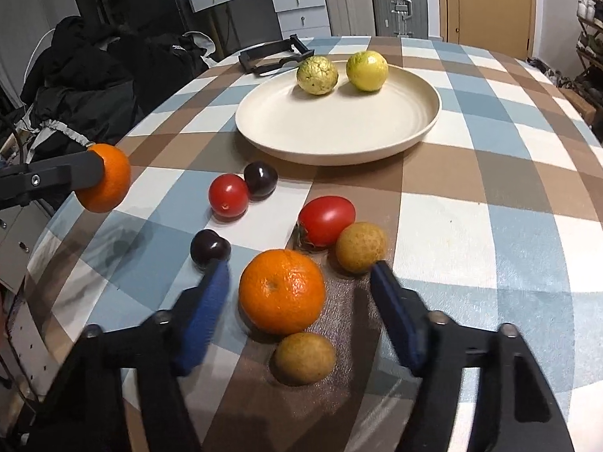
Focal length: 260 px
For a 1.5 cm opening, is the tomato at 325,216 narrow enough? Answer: No
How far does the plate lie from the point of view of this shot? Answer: 23.4 cm
